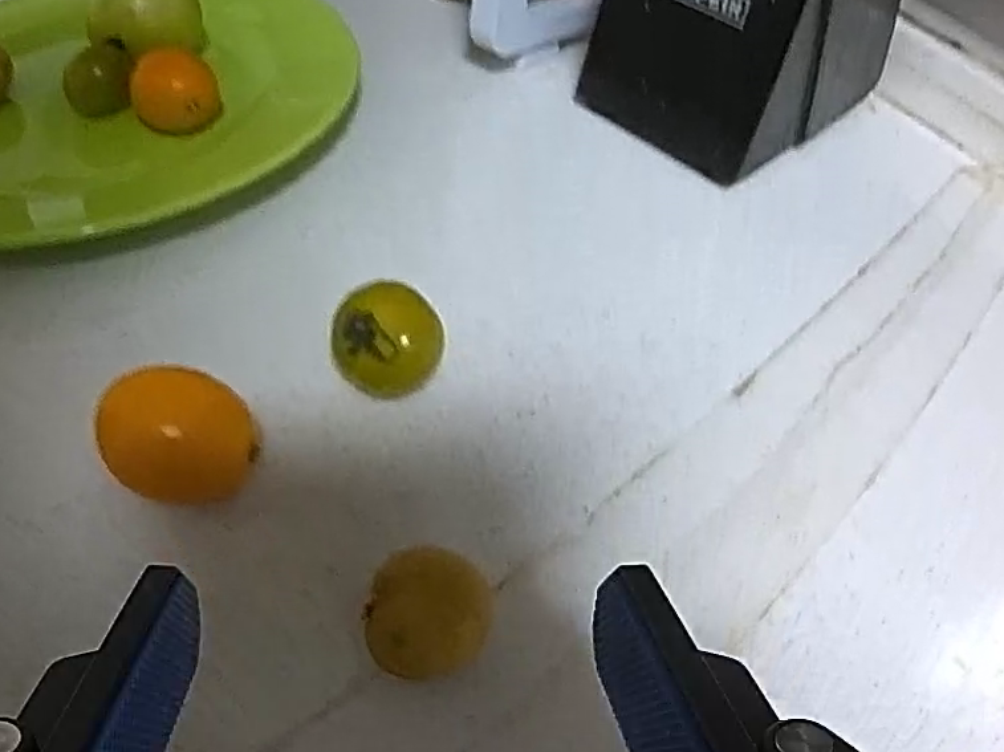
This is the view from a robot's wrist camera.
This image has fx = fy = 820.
(1) To slide the small brownish fruit at x=426, y=613 until it touches the yellow-orange fruit at x=177, y=437, which way, right or left, must the small brownish fruit at x=426, y=613 be pushed as seen in the image?
A) left B) right
Solution: A
(2) Would moving the gripper rightward in the image take it from the yellow-orange fruit at x=177, y=437 toward the green tomato at x=386, y=337?
A) no B) yes
Solution: B
(3) Moving sideways at a steady speed, the green plate at x=253, y=163 would exit the picture slowest by heading which way, left or right?
A) left B) right
Solution: B
